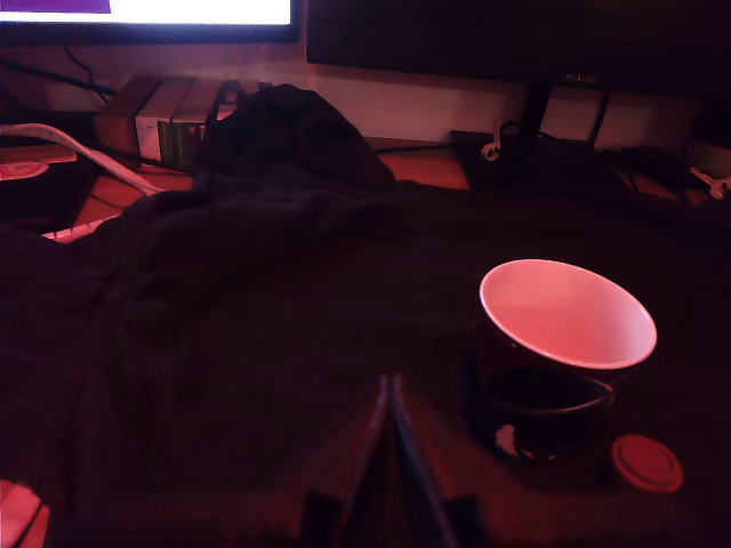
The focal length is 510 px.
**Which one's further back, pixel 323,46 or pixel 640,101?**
pixel 640,101

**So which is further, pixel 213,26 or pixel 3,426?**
pixel 213,26

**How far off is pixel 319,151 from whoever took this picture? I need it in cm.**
49.2

